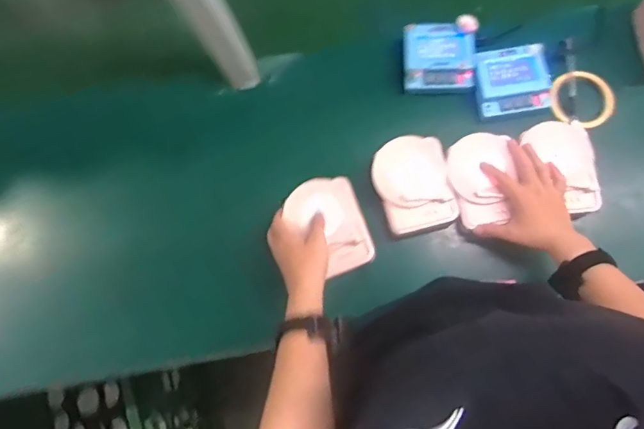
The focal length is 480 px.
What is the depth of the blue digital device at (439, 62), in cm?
73.1
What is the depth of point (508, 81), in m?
0.697
